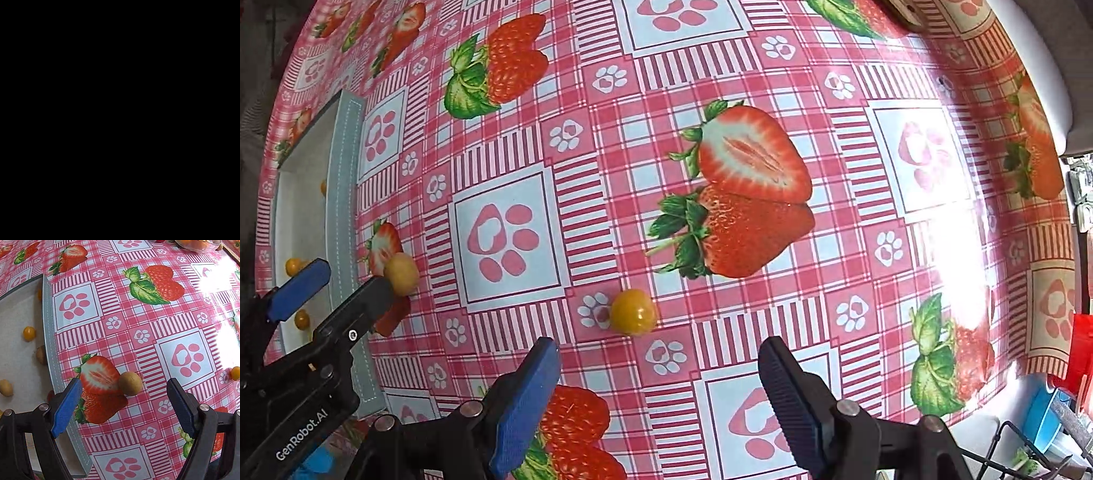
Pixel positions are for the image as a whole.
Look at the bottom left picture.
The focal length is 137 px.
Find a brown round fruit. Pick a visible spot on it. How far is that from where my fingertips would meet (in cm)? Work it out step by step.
Where the fingertips would meet: at (123, 378), depth ≈ 13.1 cm
Brown round fruit: at (130, 383), depth ≈ 13.5 cm
Forward = object depth − fingertip depth = 13.5 − 13.1 = 0.4 cm
Right of the fingertips ≈ 0.7 cm
Down from the fingertips ≈ 0.6 cm
Total distance = √(forward² + right² + down²) = √(0.4² + 0.7² + 0.6²) = 1.0 cm
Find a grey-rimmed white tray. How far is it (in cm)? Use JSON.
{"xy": [47, 333], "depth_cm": 14.8}
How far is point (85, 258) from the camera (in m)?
0.211
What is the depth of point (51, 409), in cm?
6.9
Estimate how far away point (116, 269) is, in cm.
20.0
